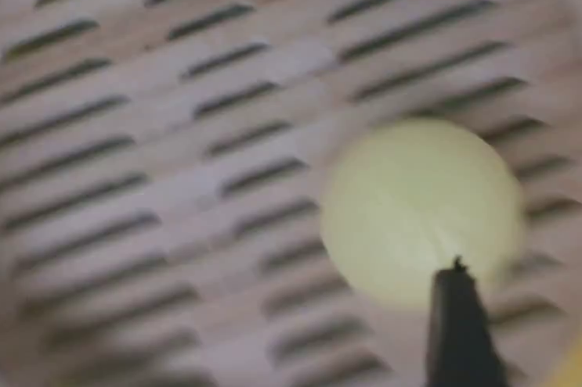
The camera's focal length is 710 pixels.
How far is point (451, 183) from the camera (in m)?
0.189
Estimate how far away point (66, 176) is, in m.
0.230
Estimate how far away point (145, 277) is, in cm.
22.6
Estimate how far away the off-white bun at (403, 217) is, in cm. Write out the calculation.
Physical size: about 5.7 cm
Edges: (323, 242), (518, 183)
Size in pixels = sqrt((518 - 323)^2 + (242 - 183)^2) = 204 px
Depth = focal length * physical size / size in pixels = 710 * 5.7 / 204 = 19.8 cm
